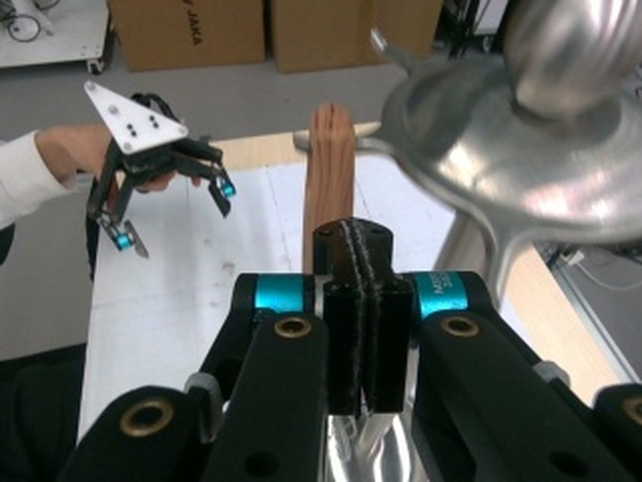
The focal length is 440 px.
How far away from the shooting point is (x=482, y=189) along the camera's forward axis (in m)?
0.115

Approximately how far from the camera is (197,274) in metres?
0.550

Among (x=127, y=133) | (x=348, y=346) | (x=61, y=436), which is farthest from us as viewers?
(x=61, y=436)

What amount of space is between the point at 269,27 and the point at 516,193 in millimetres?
2107

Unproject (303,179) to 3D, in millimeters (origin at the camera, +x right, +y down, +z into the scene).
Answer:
(-26, -92, 660)

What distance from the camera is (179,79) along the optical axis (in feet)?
6.202

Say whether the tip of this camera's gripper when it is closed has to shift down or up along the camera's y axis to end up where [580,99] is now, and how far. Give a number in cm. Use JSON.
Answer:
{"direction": "up", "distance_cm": 4.2}

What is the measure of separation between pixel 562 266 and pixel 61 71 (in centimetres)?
214.4

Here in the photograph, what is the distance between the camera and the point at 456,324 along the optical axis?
2.92 inches

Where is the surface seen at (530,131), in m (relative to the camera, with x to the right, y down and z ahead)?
(0.056, -0.029, 0.119)

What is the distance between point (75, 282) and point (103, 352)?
903 millimetres

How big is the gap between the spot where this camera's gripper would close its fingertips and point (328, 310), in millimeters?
29

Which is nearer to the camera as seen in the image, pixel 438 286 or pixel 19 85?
pixel 438 286

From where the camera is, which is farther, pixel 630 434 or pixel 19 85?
pixel 19 85

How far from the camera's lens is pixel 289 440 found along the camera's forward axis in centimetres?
5.0

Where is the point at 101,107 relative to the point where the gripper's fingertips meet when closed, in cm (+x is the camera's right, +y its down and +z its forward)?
(-19.6, -12.3, 25.8)

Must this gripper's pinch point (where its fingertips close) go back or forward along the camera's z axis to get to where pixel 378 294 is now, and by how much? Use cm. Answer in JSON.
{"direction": "back", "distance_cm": 2.9}

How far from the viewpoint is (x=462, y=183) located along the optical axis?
0.381 ft

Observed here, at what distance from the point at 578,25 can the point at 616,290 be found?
147.8cm

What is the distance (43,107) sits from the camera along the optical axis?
5.676 feet

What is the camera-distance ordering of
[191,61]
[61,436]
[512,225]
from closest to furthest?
[512,225], [61,436], [191,61]

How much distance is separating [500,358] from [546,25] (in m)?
0.082

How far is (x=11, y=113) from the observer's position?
1701mm

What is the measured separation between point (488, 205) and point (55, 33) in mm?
2421

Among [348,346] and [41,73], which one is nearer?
[348,346]

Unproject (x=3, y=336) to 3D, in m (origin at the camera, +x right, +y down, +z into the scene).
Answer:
(-0.867, 0.260, 1.145)

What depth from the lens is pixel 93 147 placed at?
1.481 feet
